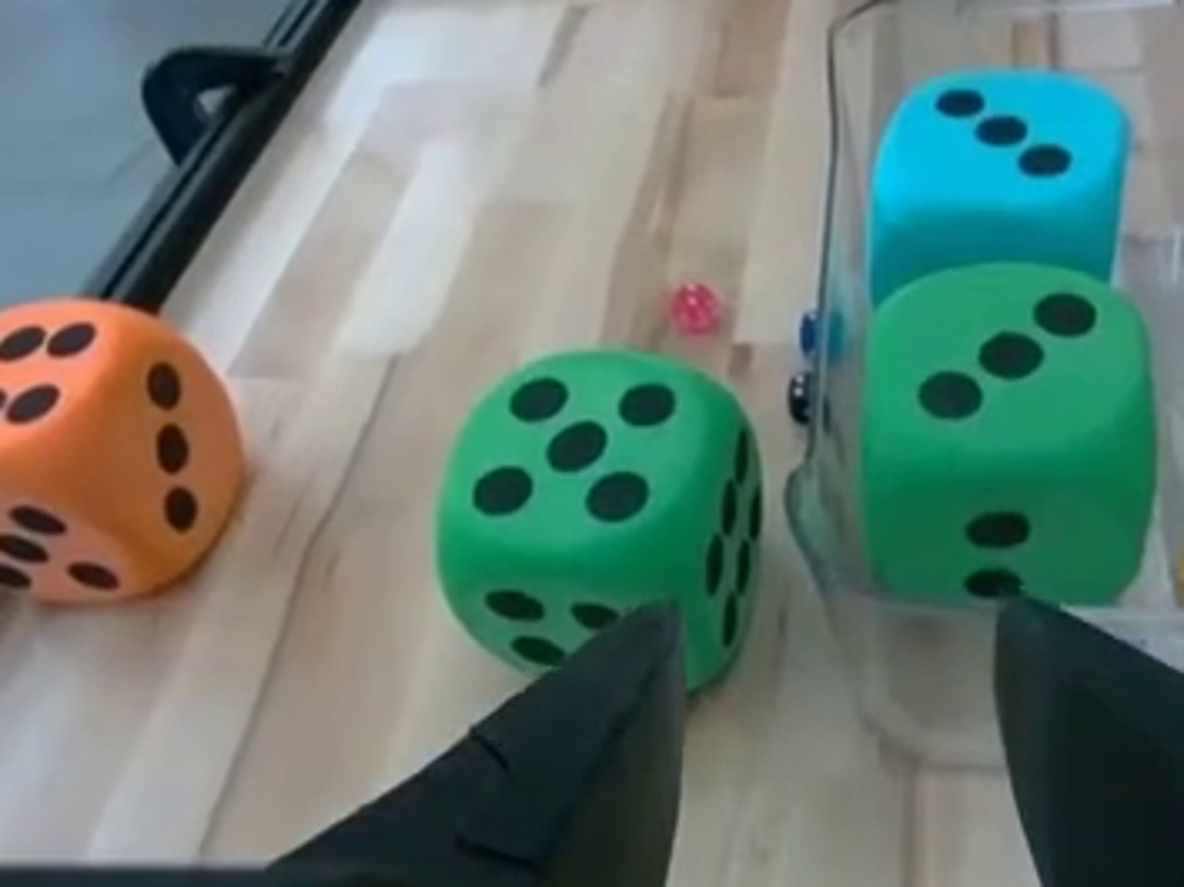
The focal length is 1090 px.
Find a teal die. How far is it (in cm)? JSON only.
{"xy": [1011, 138], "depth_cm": 35.4}
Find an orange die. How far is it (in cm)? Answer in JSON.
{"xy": [58, 450], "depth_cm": 33.5}
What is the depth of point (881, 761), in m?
0.313
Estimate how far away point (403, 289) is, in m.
0.479
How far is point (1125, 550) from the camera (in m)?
0.292
